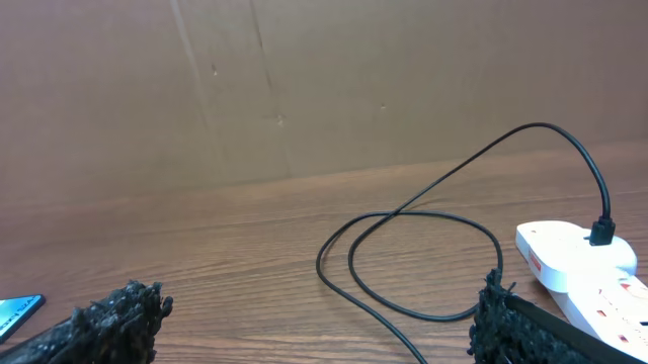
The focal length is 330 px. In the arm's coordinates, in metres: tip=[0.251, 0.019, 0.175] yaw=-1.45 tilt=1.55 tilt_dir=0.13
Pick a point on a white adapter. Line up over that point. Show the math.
White adapter: at (585, 272)
Going straight down, the gripper lands: below the picture
Gap right in the picture ≈ 0.191 m
Gap up in the picture ≈ 0.137 m
Picture right, in the arm's axes = (cos(yaw), sin(yaw)) = (cos(-1.45), sin(-1.45)) = (0.121, -0.993)
Picture up, in the arm's axes = (-sin(yaw), cos(yaw)) = (0.993, 0.121)
Move = gap right × picture right + gap up × picture up = 0.191 × (0.121, -0.993) + 0.137 × (0.993, 0.121) = (0.159, -0.173) m
Target = tip + move = (0.251, 0.019) + (0.159, -0.173) = (0.410, -0.154) m
Length of the move = √(0.159² + (-0.173)²) = 0.235 m
Lined up to begin with (within 0.02 m)? 0.235 ≥ 0.02, so no
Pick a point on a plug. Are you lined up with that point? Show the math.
Plug: at (603, 226)
Going straight down, the gripper lands: below the picture
Gap right in the picture ≈ 0.212 m
Gap up in the picture ≈ 0.154 m
Picture right, in the arm's axes = (cos(yaw), sin(yaw)) = (cos(-1.45), sin(-1.45)) = (0.121, -0.993)
Picture up, in the arm's axes = (-sin(yaw), cos(yaw)) = (0.993, 0.121)
Move = gap right × picture right + gap up × picture up = 0.212 × (0.121, -0.993) + 0.154 × (0.993, 0.121) = (0.179, -0.192) m
Target = tip + move = (0.251, 0.019) + (0.179, -0.192) = (0.430, -0.173) m
Length of the move = √(0.179² + (-0.192)²) = 0.262 m
Lined up (within 0.02 m)? 0.262 ≥ 0.02, so no
